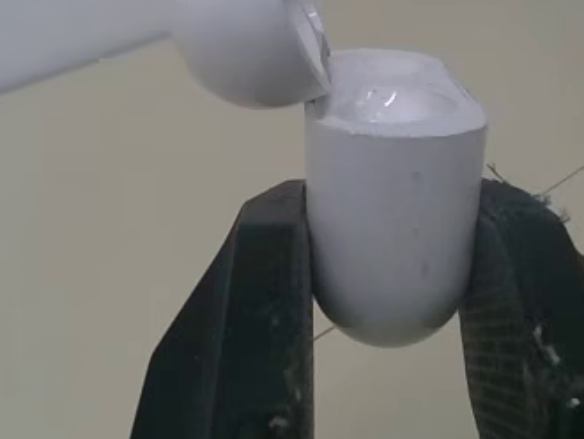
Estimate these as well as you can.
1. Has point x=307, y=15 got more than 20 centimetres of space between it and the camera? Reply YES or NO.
NO
